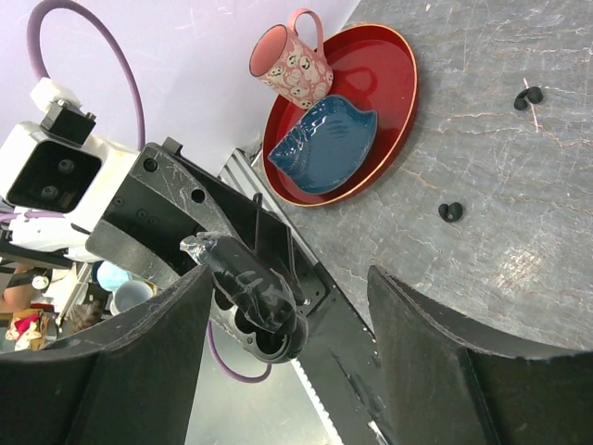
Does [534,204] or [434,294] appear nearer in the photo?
[534,204]

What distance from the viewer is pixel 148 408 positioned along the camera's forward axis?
83 millimetres

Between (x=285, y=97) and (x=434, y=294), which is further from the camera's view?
(x=285, y=97)

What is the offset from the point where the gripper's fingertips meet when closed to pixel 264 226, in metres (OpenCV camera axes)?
(-0.017, -0.019, 0.083)

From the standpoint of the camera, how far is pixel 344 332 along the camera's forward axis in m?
0.477

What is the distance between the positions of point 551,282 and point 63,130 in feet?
1.339

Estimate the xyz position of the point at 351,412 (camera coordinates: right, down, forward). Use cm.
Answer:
(6.9, 23.1, 44.0)

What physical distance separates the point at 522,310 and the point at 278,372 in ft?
1.115

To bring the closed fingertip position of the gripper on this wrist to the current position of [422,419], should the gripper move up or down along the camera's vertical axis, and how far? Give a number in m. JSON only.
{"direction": "down", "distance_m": 0.027}

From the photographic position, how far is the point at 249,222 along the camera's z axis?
0.753 ft

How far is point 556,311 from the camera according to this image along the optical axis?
32.7 cm

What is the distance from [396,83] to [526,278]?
12.44 inches

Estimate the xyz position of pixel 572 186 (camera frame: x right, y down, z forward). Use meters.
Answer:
(0.266, -0.035, 0.343)

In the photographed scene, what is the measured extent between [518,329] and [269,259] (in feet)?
0.903

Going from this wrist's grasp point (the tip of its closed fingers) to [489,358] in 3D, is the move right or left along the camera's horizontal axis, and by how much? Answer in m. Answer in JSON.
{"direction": "right", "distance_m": 0.033}

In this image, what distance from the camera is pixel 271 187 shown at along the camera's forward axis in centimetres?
61.7

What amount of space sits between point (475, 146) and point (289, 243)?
0.301m

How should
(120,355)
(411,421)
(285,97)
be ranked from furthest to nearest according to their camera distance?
1. (285,97)
2. (411,421)
3. (120,355)

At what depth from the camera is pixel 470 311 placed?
378 millimetres

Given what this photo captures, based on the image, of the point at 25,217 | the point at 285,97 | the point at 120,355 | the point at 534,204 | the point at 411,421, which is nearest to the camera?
the point at 120,355

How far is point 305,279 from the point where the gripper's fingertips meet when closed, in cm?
39.8

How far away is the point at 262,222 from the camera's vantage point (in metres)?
0.233

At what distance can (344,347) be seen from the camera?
0.470 m

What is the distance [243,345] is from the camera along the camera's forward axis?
0.549 ft

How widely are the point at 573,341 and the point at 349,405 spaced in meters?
0.250

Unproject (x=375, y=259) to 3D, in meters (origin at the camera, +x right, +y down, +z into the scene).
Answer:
(0.106, 0.047, 0.474)
